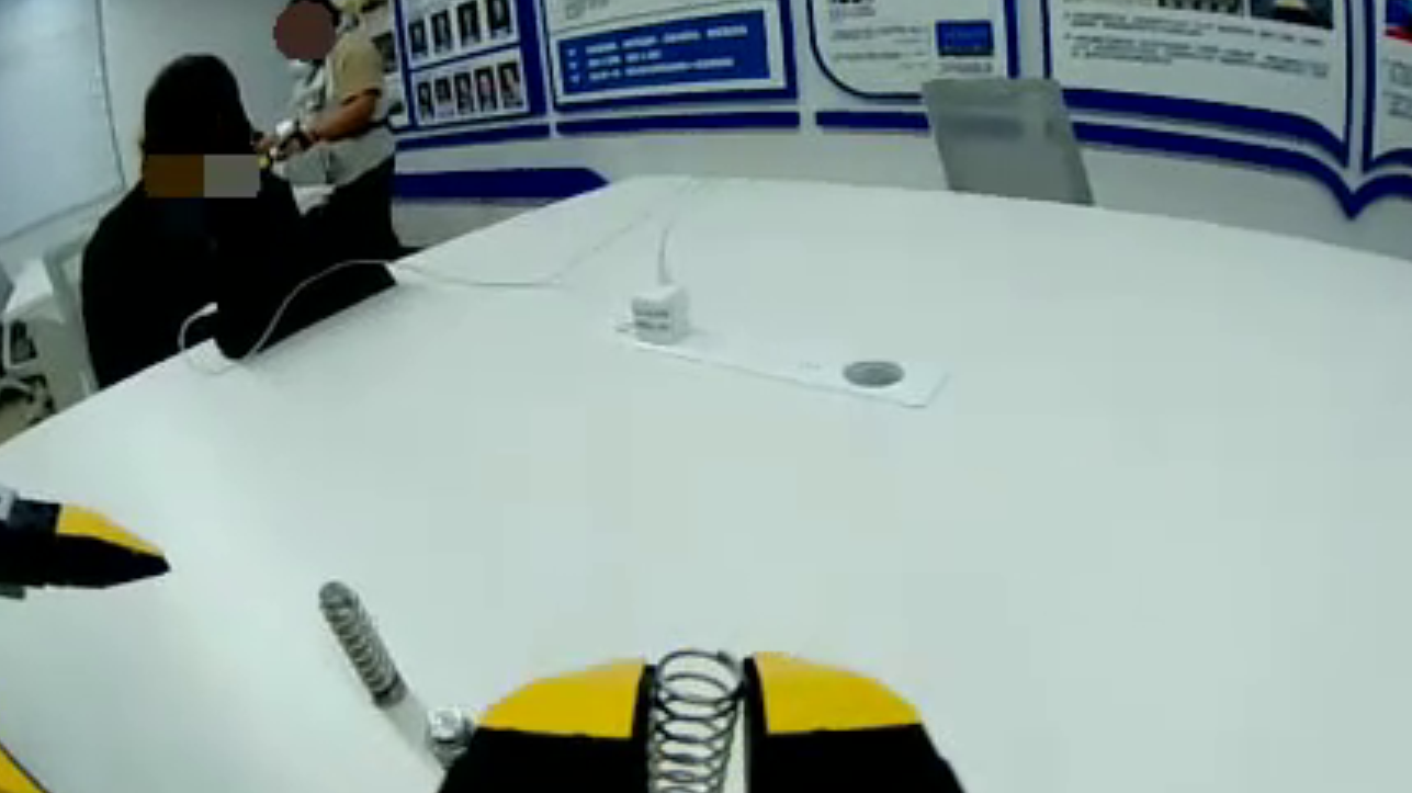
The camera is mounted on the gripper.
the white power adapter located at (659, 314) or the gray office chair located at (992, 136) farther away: gray office chair
